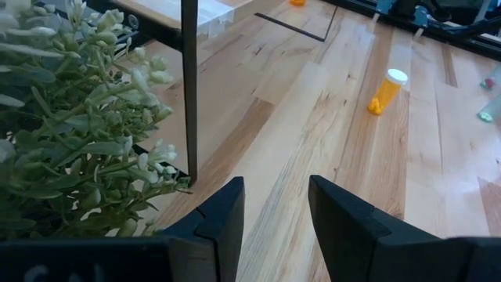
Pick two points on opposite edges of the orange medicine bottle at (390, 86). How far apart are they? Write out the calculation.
True size ≈ 6.5 cm
Endpoints: (375, 114), (400, 71)
Size in pixels = √((400 - 375)² + (114 - 71)²) = 50 px
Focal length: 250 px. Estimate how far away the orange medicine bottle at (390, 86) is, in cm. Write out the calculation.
Depth = focal length · true size / size in pixels = 250 · 6.5 / 50 = 32.5 cm
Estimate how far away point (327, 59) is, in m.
0.452
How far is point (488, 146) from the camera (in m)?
0.360
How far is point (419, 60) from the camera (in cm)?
51.4
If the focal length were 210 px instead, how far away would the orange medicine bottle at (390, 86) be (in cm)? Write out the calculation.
Depth = focal length · true size / size in pixels = 210 · 6.5 / 50 = 27.3 cm
